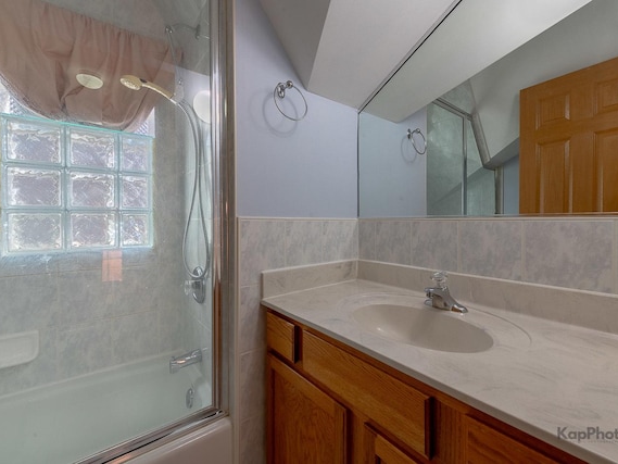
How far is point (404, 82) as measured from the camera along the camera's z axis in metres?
1.23

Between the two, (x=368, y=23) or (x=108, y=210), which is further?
(x=108, y=210)

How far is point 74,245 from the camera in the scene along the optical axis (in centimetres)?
118

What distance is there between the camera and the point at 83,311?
1.23 meters

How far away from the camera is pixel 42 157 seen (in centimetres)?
112

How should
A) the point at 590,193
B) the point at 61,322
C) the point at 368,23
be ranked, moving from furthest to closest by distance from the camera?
the point at 61,322 → the point at 368,23 → the point at 590,193

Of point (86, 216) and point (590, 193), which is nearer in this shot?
point (590, 193)

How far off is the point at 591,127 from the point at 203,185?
53.2 inches

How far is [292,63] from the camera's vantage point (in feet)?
3.75

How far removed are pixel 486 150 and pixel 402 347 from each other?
80cm

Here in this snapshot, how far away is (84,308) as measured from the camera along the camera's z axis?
4.03ft

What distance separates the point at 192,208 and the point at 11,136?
67 centimetres

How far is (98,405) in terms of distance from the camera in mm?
1166

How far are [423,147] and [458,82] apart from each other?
11.1 inches

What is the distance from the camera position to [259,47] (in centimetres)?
107

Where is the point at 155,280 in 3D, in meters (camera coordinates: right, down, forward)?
(-0.74, 0.24, 1.31)

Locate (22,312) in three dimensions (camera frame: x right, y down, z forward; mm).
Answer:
(-1173, 330, 1124)

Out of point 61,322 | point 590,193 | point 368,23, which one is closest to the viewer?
point 590,193

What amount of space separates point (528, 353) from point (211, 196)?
1127 millimetres

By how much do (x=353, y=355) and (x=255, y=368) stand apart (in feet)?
1.77

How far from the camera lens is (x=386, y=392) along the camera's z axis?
596 millimetres

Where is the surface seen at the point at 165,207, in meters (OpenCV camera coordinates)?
(-0.68, -0.12, 1.27)

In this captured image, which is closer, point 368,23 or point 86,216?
point 368,23
